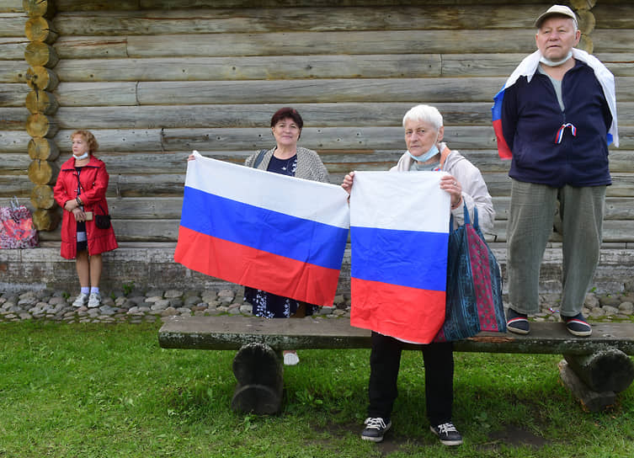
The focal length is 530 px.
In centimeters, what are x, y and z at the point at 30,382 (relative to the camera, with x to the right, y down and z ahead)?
(-217, 117, 403)

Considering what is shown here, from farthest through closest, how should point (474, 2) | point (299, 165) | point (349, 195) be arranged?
point (474, 2) → point (299, 165) → point (349, 195)

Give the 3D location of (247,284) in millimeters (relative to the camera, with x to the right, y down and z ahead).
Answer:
(-513, 405, 3891)

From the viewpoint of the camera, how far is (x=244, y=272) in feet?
12.8

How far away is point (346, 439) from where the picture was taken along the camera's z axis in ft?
10.2

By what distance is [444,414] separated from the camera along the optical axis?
9.97 feet

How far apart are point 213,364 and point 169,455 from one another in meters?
1.30

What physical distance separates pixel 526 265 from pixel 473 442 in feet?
3.59

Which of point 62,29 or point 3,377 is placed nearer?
point 3,377

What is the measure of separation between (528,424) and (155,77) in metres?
5.48

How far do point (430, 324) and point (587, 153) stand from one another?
135cm

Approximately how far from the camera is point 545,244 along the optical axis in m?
3.27

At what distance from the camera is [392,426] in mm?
3223

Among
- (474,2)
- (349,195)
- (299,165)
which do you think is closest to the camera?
(349,195)

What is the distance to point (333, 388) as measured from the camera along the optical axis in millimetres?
3680

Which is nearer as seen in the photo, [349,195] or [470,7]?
[349,195]

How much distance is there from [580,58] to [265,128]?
4.06 meters

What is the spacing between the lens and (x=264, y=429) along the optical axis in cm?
323

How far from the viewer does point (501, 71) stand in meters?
6.27

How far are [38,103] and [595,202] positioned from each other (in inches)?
239

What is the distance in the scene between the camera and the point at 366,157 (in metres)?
6.45

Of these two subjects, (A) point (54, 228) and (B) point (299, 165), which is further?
(A) point (54, 228)

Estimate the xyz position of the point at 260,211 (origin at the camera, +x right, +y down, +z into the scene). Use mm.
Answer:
(-412, -126, 3871)
